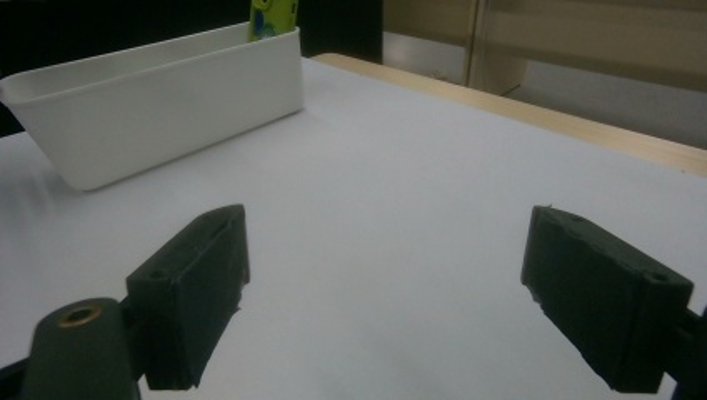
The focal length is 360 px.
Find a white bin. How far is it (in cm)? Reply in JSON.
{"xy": [119, 110], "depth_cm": 32.5}
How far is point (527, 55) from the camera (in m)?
1.59
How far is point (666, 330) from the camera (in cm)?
6.1
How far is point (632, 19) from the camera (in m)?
1.26
